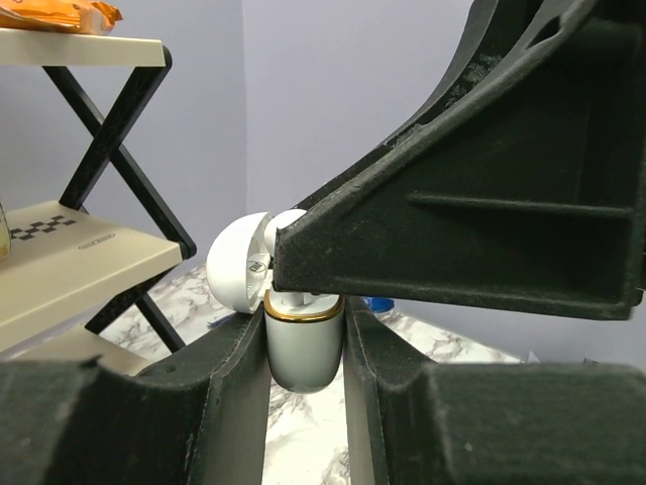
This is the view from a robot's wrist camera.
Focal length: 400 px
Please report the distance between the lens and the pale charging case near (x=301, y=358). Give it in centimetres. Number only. 10.5
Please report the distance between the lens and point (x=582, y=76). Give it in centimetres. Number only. 9.4
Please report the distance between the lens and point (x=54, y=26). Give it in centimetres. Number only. 26.9
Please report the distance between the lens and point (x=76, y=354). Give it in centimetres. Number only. 56.0
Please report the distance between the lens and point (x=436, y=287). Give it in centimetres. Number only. 9.5
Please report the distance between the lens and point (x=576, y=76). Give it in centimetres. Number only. 9.4
